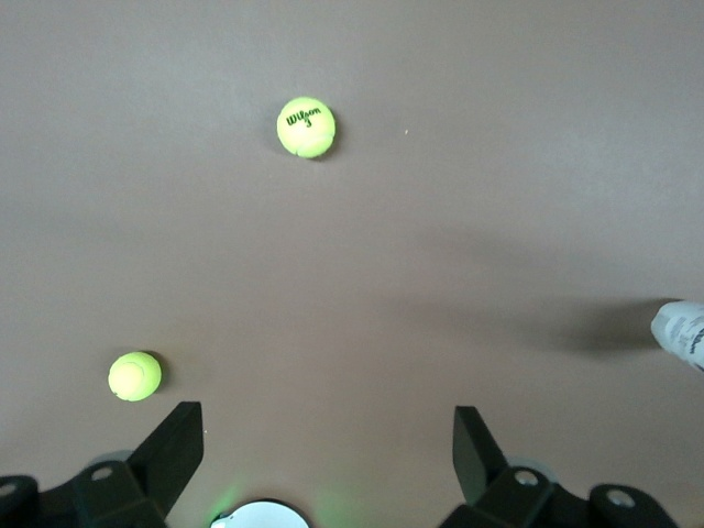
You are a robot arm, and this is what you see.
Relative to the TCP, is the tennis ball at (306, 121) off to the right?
No

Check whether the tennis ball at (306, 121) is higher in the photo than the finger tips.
Yes.

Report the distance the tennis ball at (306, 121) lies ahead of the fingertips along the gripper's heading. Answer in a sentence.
Along where the gripper points, the separation between its tips and the tennis ball at (306, 121) is 0.335 m.

